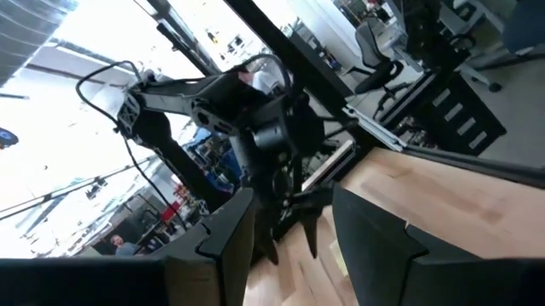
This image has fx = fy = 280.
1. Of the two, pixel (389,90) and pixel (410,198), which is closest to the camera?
pixel (410,198)
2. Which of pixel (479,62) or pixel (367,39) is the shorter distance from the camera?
pixel (479,62)
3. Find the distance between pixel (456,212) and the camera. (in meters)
0.31
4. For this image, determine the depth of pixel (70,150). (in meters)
4.15
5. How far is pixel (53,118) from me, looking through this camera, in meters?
3.53
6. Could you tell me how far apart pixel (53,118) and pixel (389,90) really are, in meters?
4.19
